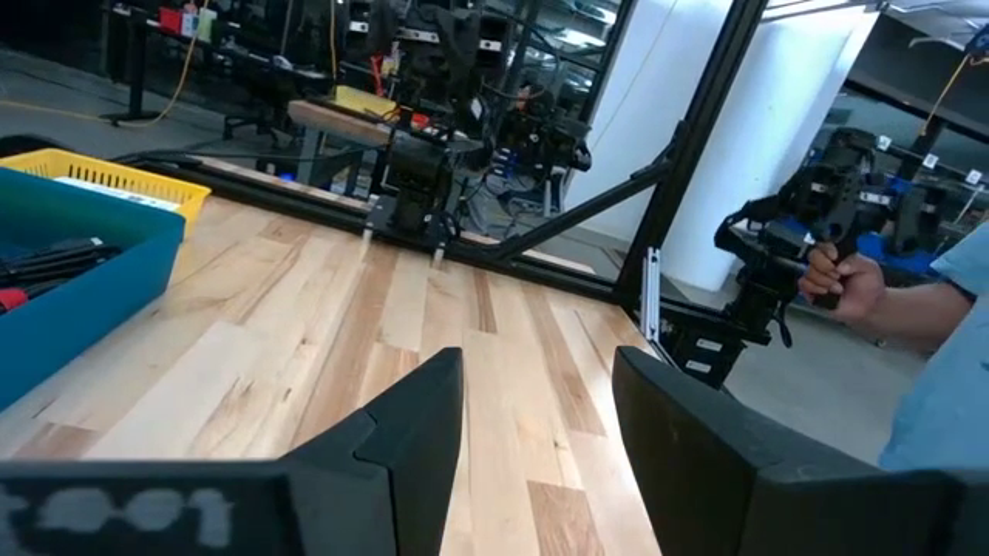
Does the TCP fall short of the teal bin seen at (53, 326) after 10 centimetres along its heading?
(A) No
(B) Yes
(B)
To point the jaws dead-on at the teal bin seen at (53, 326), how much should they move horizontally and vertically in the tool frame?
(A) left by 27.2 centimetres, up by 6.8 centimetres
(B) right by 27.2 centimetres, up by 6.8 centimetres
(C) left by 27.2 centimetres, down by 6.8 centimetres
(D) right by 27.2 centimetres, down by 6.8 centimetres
(C)
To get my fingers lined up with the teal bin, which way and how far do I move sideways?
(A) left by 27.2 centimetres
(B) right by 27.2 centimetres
(A)
